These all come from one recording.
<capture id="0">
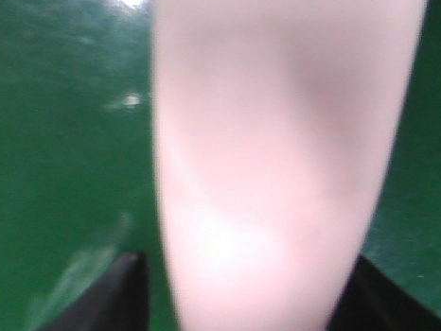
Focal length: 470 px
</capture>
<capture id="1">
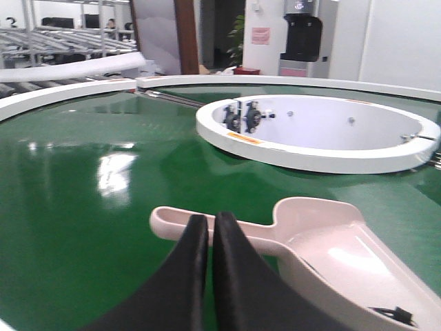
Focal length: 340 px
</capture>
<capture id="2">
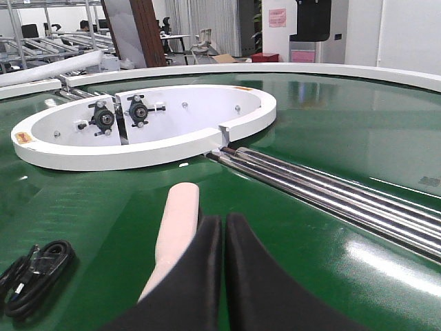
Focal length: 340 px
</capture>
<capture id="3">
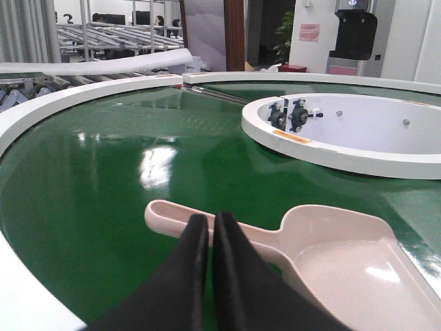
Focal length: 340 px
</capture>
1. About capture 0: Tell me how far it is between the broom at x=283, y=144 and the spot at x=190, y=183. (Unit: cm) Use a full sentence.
The segment joining the broom at x=283, y=144 and the spot at x=190, y=183 has a length of 1.9 cm.
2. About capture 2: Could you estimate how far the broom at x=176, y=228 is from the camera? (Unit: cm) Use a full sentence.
In camera coordinates, the broom at x=176, y=228 has a depth of 33.8 cm.
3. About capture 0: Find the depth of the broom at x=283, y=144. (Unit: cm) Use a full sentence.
The z-distance from the camera to the broom at x=283, y=144 is 7.9 cm.
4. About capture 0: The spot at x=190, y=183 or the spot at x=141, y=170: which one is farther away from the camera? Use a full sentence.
Between the spot at x=190, y=183 and the spot at x=141, y=170, the more distant from the lens is the spot at x=141, y=170.
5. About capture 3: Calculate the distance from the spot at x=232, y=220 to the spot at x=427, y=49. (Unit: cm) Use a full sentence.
A string stretched from the spot at x=232, y=220 to the spot at x=427, y=49 would measure 374.5 cm.
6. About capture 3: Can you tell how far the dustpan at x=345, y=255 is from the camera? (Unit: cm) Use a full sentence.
From where the picture was taken, the dustpan at x=345, y=255 is about 38.3 cm away.
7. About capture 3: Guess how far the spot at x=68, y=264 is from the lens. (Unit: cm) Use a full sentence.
The camera sees the spot at x=68, y=264 at a depth of 35.5 cm.
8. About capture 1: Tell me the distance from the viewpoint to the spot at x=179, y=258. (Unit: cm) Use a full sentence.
From the lens, the spot at x=179, y=258 is about 8.5 cm away.
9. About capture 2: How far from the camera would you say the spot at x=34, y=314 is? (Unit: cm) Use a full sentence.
Seen from the camera, the spot at x=34, y=314 lies at a depth of 32.3 cm.
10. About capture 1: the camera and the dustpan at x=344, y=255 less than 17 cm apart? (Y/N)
N
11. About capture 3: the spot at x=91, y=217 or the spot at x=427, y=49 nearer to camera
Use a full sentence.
Between the spot at x=91, y=217 and the spot at x=427, y=49, the one closer to the camera is the spot at x=91, y=217.
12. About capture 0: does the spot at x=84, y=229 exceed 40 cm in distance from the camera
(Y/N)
N
